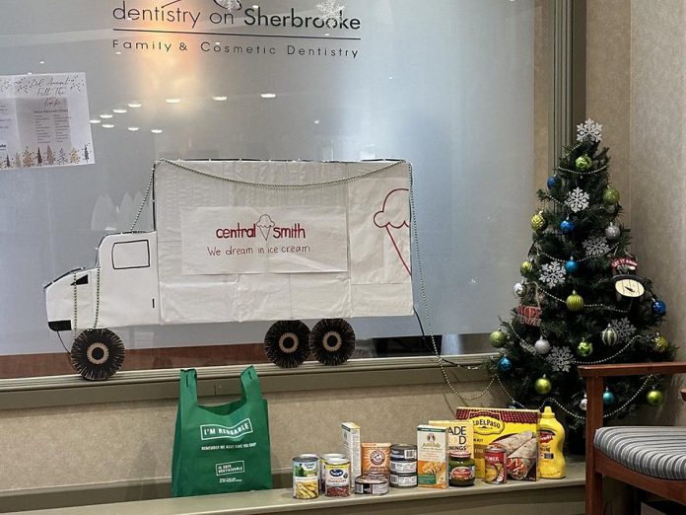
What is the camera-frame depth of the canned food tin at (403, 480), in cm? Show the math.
Edges: (389, 480), (417, 481)
Actual size parallel to the image plane ≈ 10.2 cm
Apparent size = √((417 − 389)² + (481 − 480)²) = 28 px
Focal length ≈ 860 px
Depth = focal length × actual size / apparent size = 860 × 10.2 / 28 = 313.3 cm
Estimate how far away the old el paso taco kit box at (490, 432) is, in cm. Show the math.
Edges: (455, 417), (539, 417)
Actual size parallel to the image plane ≈ 32.0 cm
Apparent size = 539 − 455 = 84 px
Depth = focal length × actual size / apparent size = 860 × 32.0 / 84 = 327.6 cm
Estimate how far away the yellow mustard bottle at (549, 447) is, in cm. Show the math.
Edges: (550, 406), (548, 479)
Actual size parallel to the image plane ≈ 27.6 cm
Apparent size = √((550 − 548)² + (479 − 406)²) = 73 px
Depth = focal length × actual size / apparent size = 860 × 27.6 / 73 = 325.2 cm
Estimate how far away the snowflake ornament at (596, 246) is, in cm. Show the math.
Edges: (583, 248), (610, 248)
Actual size parallel to the image plane ≈ 10.6 cm
Apparent size = 610 − 583 = 27 px
Depth = focal length × actual size / apparent size = 860 × 10.6 / 27 = 337.6 cm
